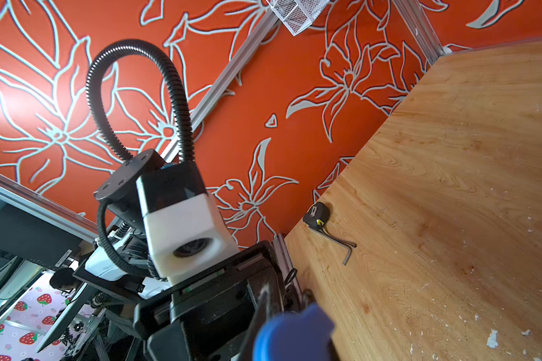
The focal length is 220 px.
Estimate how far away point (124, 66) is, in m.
0.538
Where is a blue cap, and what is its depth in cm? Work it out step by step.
Location: (291, 355)
Edges: (255, 341), (329, 341)
Apparent size = 329 - 255 = 74 px
Real size: about 2.2 cm
Depth = focal length * real size / apparent size = 220 * 2.2 / 74 = 6.5 cm
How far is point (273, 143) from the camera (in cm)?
67.9
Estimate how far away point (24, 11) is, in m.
0.471
